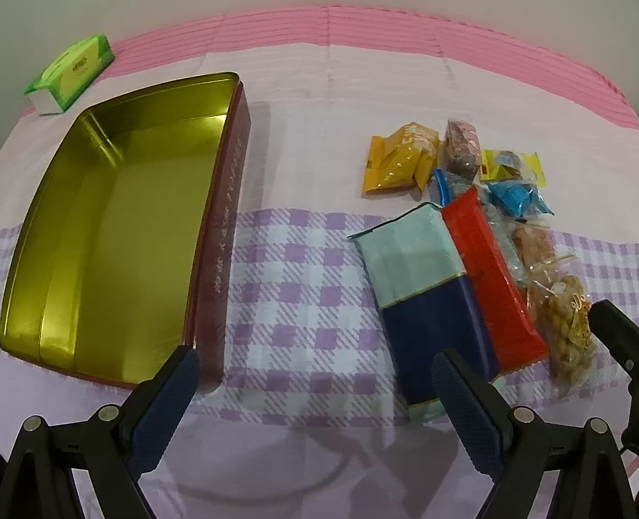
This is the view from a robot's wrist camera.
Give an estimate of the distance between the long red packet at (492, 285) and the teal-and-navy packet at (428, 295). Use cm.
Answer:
Roughly 4 cm in a straight line.
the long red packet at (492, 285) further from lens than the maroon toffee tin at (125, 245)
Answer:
no
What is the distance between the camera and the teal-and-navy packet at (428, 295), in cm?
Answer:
I'd estimate 16 cm.
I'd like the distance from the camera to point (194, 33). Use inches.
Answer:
Maybe 13 in.
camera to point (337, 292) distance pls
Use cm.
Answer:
I'd estimate 19 cm.
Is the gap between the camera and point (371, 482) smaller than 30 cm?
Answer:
yes
